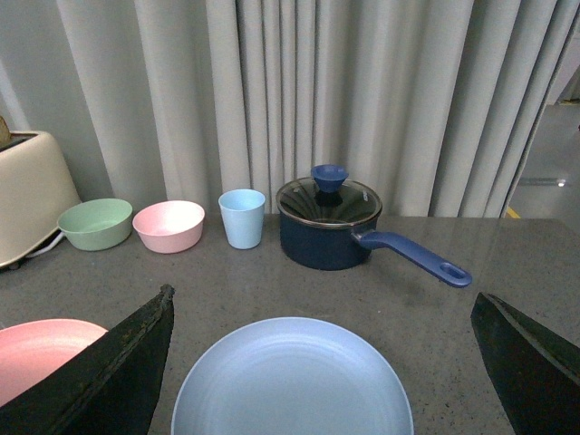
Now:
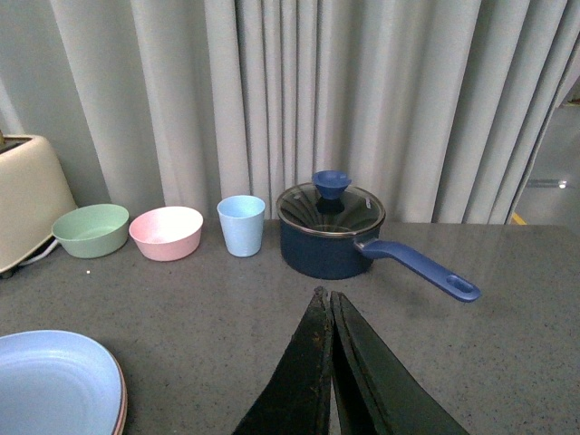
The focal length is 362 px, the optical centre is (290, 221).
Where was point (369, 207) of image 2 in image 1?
[366, 199]
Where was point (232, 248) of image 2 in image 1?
[233, 241]
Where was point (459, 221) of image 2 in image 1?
[454, 215]
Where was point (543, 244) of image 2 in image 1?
[536, 236]
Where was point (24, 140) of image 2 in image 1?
[30, 135]
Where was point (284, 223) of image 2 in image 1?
[283, 215]
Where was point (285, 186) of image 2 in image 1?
[285, 180]
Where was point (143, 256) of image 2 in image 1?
[146, 249]
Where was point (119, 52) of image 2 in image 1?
[122, 49]
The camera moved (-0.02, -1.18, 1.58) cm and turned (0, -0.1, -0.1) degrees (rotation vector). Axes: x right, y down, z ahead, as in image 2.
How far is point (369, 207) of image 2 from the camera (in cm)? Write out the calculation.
Match in image 1: (366, 199)
Lens distortion: small
With the camera's turn undone = (366, 199) rotated by (0, 0.1, 0.1) degrees = (367, 199)
Parallax in y = 199 − 207 = -8 px, too small to triangulate
Depth ≈ 55.9 cm
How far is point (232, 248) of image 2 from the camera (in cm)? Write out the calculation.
Match in image 1: (233, 241)
Lens distortion: small
With the camera's turn undone = (233, 241) rotated by (0, 0.1, 0.1) degrees = (234, 241)
Parallax in y = 241 − 248 = -7 px, too small to triangulate
Depth ≈ 58.9 cm
